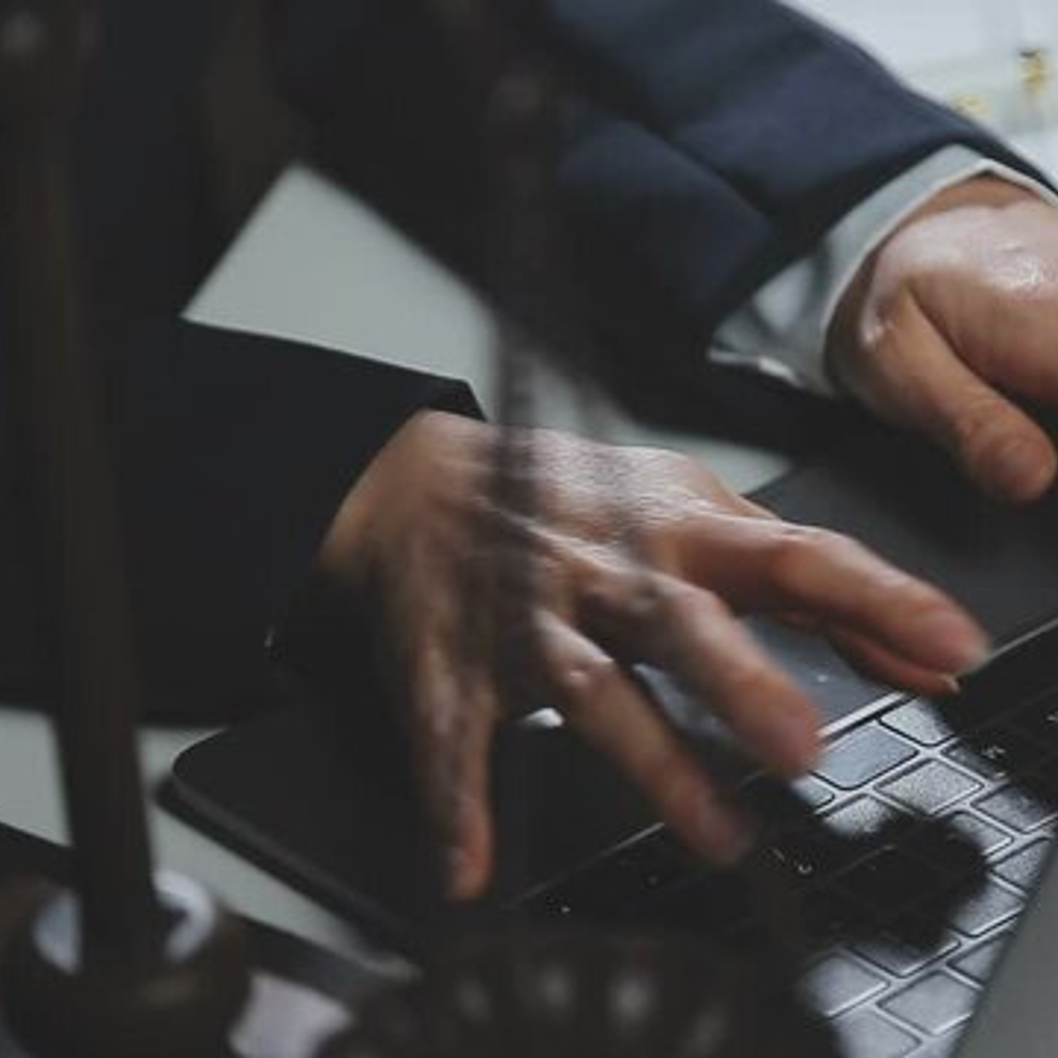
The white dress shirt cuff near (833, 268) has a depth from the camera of 1.025 m.
